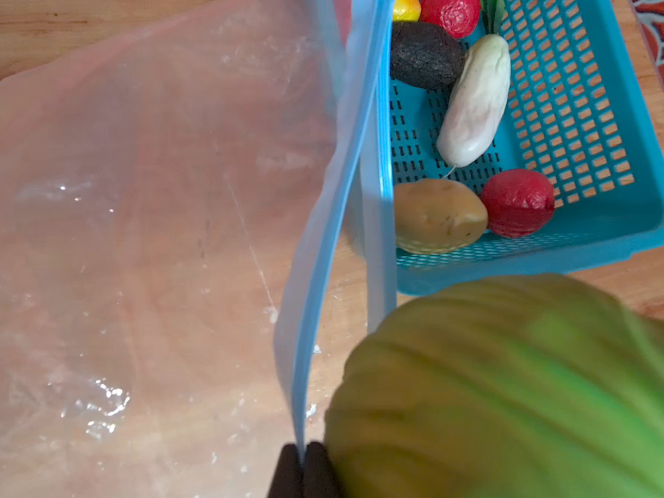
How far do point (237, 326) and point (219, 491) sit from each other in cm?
11.4

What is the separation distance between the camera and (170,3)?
32.7 centimetres

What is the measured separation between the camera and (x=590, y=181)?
35.9 centimetres

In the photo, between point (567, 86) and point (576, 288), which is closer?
point (576, 288)

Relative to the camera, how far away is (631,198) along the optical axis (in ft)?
1.06

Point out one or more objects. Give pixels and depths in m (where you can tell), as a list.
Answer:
- dark avocado [424, 55]: 0.346 m
- clear thin plastic zip-top bag [108, 250]
- white radish [478, 99]: 0.348 m
- yellow fruit [406, 4]
- orange-yellow mango [437, 216]: 0.295 m
- light-blue zipper strip [340, 193]

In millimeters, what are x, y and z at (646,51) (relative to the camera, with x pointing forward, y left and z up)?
(515, -404, 238)

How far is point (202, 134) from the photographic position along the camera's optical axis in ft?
1.03

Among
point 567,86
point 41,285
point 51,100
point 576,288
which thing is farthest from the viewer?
point 567,86

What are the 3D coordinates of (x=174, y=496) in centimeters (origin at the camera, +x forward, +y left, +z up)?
(25.5, 11.5, -16.8)

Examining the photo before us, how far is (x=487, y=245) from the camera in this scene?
33.4 centimetres

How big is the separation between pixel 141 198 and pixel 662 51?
0.73 metres

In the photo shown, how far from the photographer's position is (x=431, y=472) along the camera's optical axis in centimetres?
6.8

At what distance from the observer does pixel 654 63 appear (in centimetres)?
54.0

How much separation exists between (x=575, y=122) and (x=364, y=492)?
384 millimetres

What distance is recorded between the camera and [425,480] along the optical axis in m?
0.07

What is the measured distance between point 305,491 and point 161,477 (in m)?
0.24

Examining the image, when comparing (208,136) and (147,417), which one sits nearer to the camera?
(147,417)
